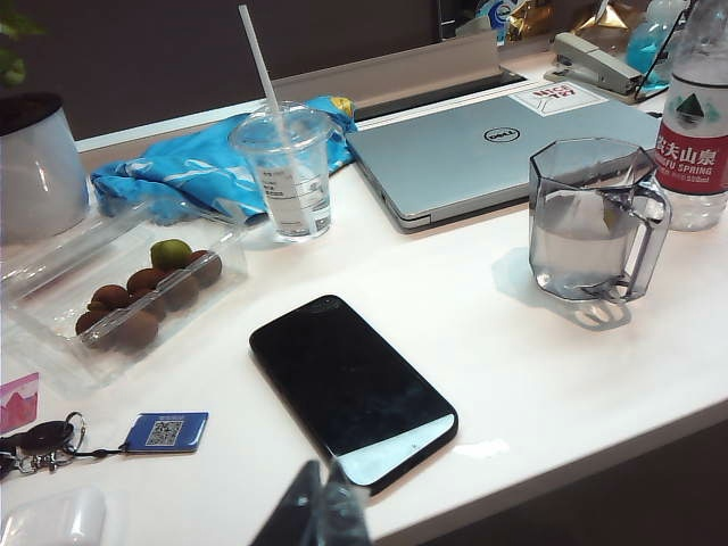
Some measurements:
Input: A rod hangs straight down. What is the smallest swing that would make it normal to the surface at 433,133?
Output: Around 0 deg
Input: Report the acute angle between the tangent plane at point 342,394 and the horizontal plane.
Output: Around 1 deg
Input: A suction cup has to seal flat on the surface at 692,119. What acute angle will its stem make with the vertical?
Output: Around 90 deg
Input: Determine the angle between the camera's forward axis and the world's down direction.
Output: Around 53 deg
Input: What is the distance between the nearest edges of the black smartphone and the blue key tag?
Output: Around 4.6 centimetres
